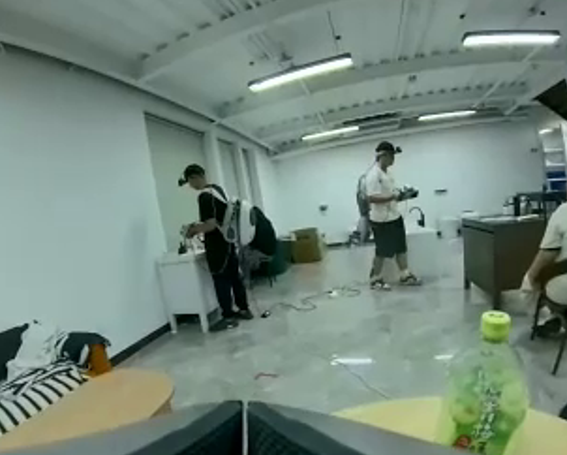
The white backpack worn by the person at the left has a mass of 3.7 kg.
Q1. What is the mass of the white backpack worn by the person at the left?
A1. 3.7 kg

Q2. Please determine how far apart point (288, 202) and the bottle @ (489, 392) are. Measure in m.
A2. about 5.46 m

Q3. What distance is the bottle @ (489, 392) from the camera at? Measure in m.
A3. about 0.23 m

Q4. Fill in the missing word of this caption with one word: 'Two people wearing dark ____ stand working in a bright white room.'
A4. Caps

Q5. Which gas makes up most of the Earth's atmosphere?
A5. Nitrogen

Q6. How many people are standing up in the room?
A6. Two people

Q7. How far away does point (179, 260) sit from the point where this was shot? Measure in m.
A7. about 2.67 m

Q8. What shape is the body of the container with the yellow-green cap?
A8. It is roughly cylindrical and narrows towards the top.

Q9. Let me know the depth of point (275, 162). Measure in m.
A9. about 5.62 m

